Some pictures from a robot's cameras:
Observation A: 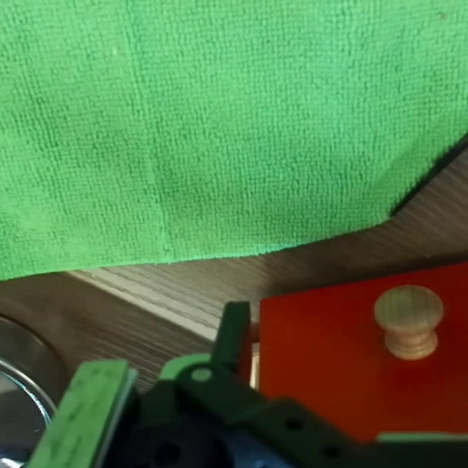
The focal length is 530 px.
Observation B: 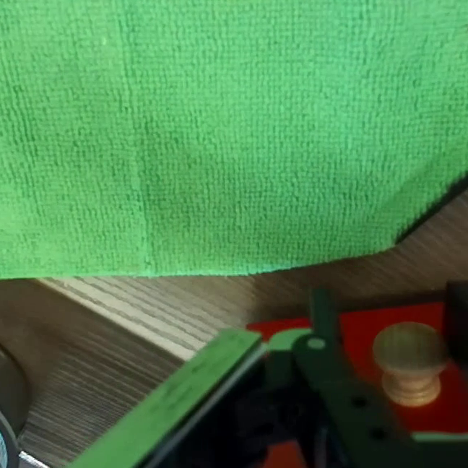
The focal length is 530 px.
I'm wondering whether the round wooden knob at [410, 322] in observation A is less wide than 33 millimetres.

yes

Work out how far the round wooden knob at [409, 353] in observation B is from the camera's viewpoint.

168 millimetres

